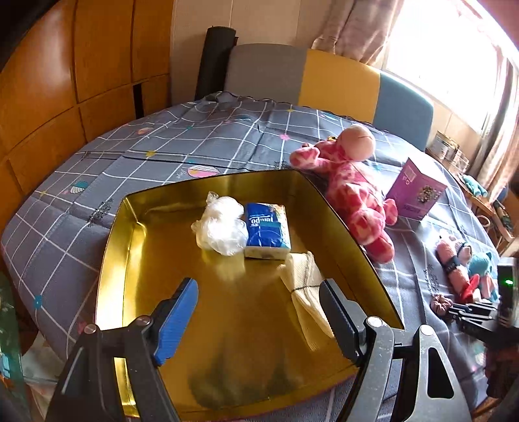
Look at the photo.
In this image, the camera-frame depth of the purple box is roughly 29.6 cm.
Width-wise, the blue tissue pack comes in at 4.9 cm.
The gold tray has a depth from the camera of 16.3 cm.
